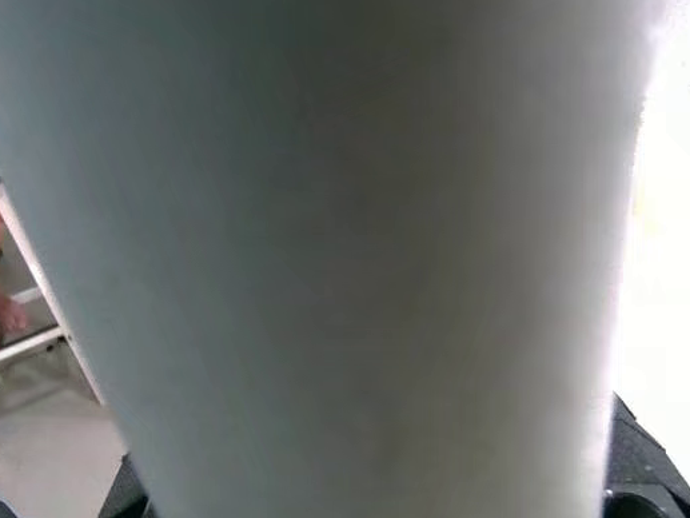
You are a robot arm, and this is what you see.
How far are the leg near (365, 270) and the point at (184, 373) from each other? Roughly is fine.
approximately 2 cm

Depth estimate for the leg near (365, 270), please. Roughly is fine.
approximately 4 cm

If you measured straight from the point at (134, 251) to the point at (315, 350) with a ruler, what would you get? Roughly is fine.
approximately 2 cm

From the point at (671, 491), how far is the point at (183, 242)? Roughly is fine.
approximately 6 cm

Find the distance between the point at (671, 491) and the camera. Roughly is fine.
approximately 6 cm

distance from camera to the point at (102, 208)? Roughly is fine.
approximately 4 cm

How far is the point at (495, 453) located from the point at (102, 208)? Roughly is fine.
approximately 4 cm

